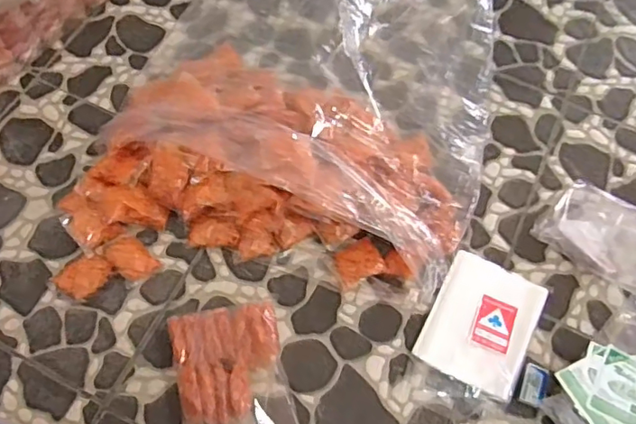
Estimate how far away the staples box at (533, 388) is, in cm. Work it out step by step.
Endpoints: (540, 366), (528, 407)
Real span: about 5.7 cm
Span in pixels = sqrt((540 - 528)^2 + (407 - 366)^2) = 43 px
Focal length: about 540 px
Depth = focal length * real span / span in pixels = 540 * 5.7 / 43 = 71.6 cm
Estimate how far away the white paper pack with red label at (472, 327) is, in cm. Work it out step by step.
Endpoints: (504, 269), (452, 381)
Real span: about 17.2 cm
Span in pixels = sqrt((504 - 452)^2 + (381 - 269)^2) = 123 px
Depth = focal length * real span / span in pixels = 540 * 17.2 / 123 = 75.5 cm
